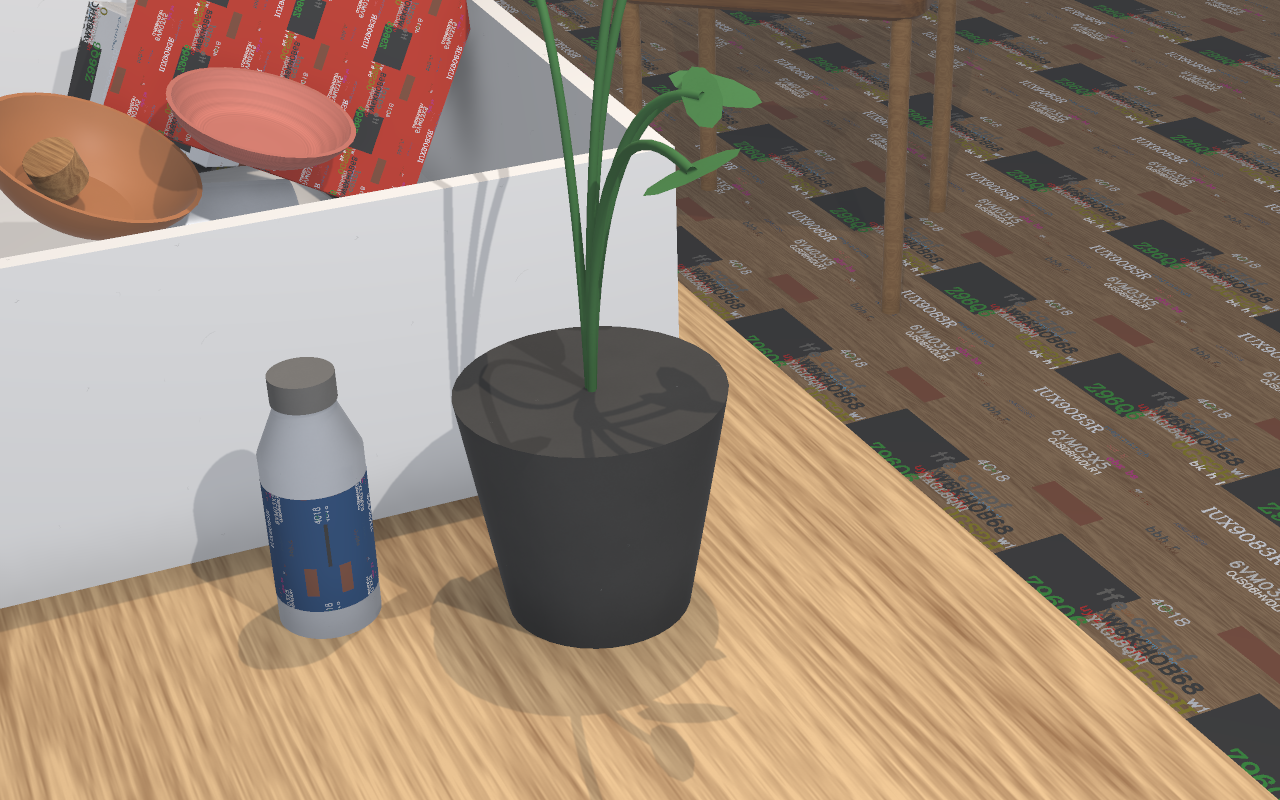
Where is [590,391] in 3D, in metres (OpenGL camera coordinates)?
(-0.022, 0.004, -0.837)

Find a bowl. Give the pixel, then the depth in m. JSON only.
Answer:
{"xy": [259, 118], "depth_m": 1.152}

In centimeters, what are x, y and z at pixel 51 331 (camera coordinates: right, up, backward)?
(-26.3, 3.1, -84.8)

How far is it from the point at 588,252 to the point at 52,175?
1.354ft

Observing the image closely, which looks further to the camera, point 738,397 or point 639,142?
point 738,397

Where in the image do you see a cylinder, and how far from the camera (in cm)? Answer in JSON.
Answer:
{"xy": [56, 168], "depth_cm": 107.6}

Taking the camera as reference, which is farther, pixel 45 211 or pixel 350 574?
pixel 45 211

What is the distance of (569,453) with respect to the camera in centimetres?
79.1

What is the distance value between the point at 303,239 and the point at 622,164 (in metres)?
0.209

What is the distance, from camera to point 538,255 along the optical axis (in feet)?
3.045

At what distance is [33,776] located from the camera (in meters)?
0.789

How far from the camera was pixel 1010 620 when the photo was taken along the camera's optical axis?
0.866 metres

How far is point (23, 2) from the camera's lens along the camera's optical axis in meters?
1.353

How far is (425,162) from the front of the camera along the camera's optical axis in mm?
1344

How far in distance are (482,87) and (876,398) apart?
1398 mm

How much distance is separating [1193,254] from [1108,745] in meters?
2.203

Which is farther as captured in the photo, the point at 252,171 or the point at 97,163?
the point at 252,171

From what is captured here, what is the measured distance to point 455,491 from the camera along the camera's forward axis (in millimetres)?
969

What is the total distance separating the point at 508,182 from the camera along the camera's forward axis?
90.4 centimetres
